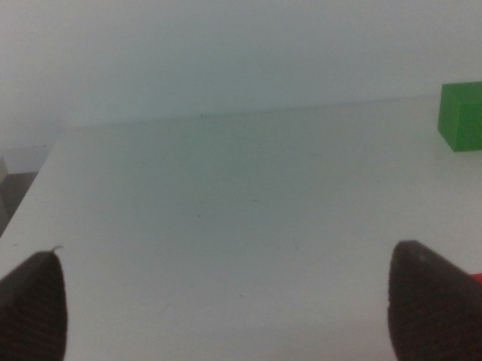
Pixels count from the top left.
Relative to the TCP, is the small matte green cube off to the right? Answer yes or no.
Yes
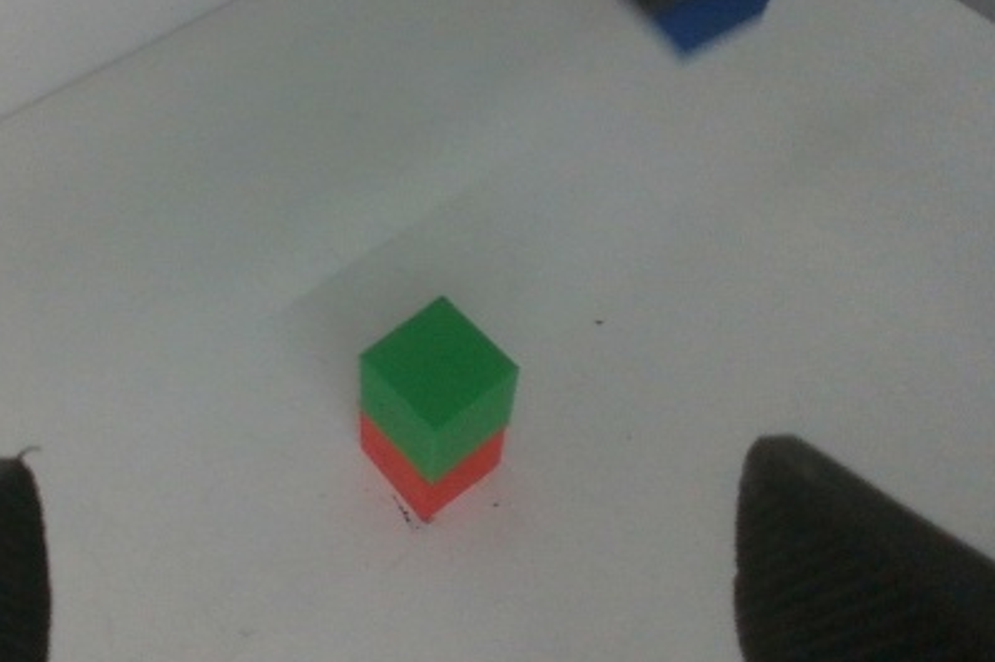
Relative to the TCP, is the small matte green cube off to the right? Answer yes or no.
Yes
